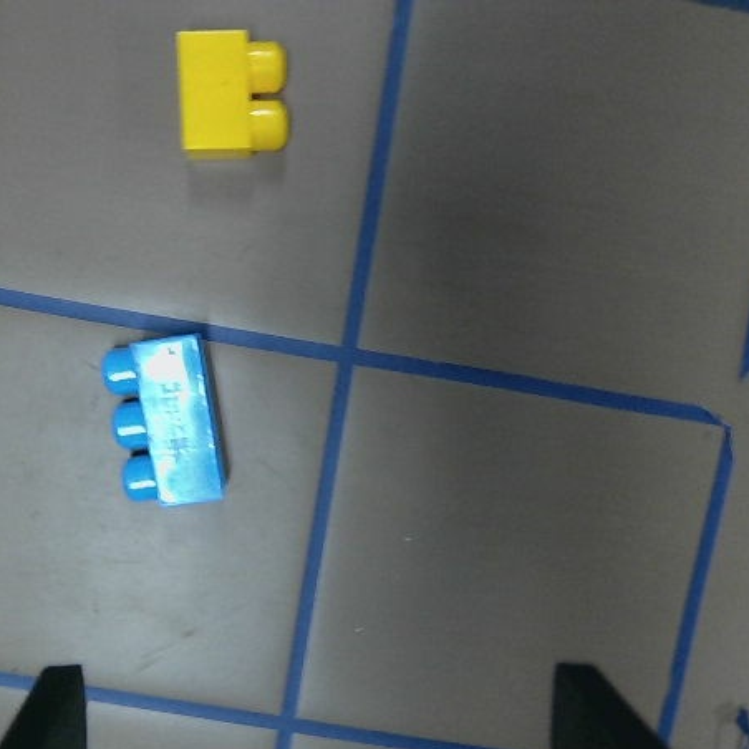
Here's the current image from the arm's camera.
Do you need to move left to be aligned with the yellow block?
yep

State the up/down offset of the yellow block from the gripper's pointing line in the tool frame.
up: 20.7 cm

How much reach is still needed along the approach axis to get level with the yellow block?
27.7 cm

